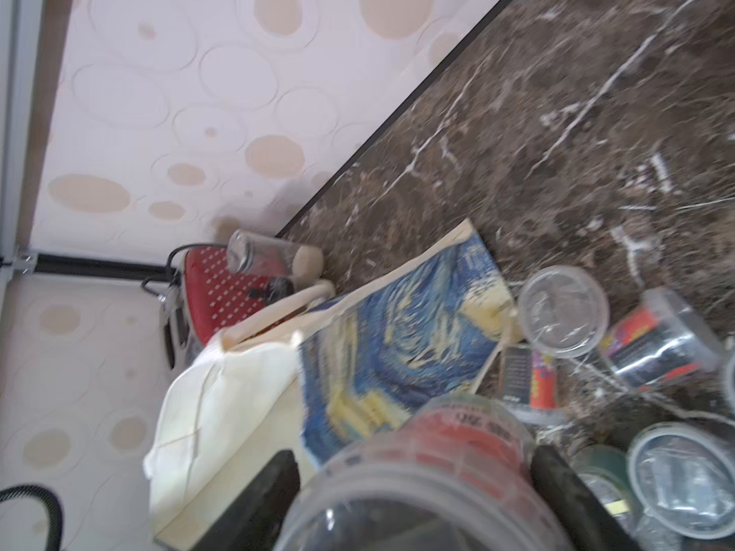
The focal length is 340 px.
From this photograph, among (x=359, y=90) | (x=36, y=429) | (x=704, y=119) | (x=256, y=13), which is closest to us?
(x=704, y=119)

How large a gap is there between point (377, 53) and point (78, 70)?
0.390m

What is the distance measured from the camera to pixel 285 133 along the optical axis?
0.629 meters

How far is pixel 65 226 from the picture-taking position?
0.738 meters

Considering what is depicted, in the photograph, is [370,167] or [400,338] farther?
[370,167]

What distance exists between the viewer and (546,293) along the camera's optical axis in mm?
305

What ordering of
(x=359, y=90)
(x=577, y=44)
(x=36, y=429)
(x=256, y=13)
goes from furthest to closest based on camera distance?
(x=36, y=429) → (x=359, y=90) → (x=256, y=13) → (x=577, y=44)

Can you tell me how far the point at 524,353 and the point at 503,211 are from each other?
0.566 feet

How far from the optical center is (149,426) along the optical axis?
2.613 ft

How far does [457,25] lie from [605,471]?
561 millimetres

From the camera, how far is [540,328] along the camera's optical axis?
12.03 inches

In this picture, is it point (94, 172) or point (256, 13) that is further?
point (94, 172)

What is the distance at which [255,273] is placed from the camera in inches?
24.54

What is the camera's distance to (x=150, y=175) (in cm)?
66.5

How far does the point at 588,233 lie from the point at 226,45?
1.678 ft

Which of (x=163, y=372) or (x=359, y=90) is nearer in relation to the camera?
(x=359, y=90)

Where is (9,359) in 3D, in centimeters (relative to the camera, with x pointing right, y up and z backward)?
(-63.8, -14.2, -72.1)

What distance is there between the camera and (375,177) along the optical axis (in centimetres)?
60.3

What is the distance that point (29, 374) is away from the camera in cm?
72.7

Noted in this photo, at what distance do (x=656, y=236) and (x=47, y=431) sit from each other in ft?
3.233

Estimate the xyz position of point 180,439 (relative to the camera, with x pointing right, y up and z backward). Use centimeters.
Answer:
(-16.7, -14.0, -34.2)

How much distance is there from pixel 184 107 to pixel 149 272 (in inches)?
18.52

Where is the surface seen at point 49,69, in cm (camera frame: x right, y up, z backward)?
(-38.9, 24.0, -48.3)
